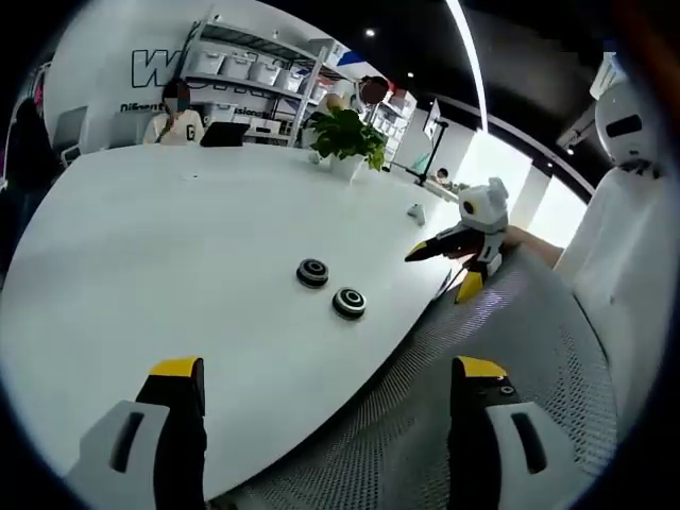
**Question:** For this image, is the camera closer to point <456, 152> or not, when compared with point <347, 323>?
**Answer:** No

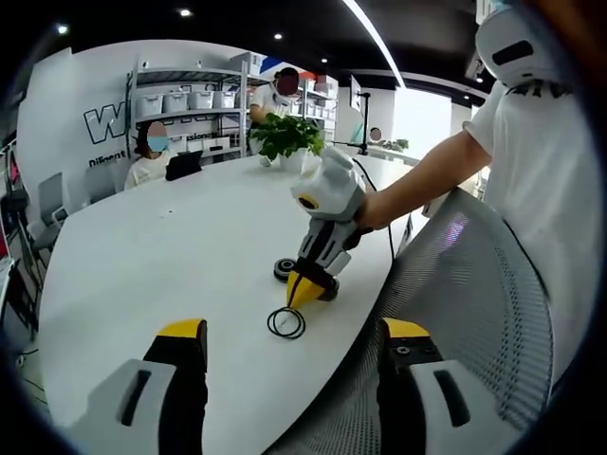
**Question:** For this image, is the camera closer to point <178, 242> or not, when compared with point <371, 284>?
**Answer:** No

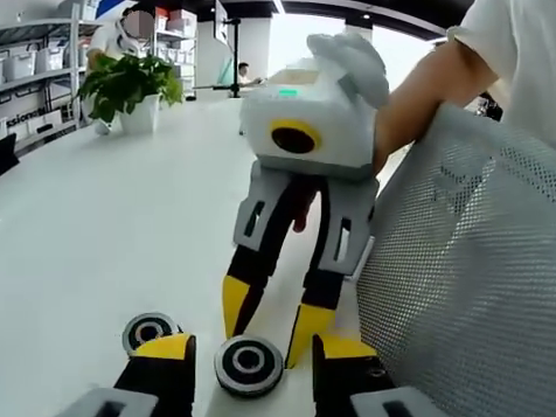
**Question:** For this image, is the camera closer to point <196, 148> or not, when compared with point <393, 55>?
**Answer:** Yes

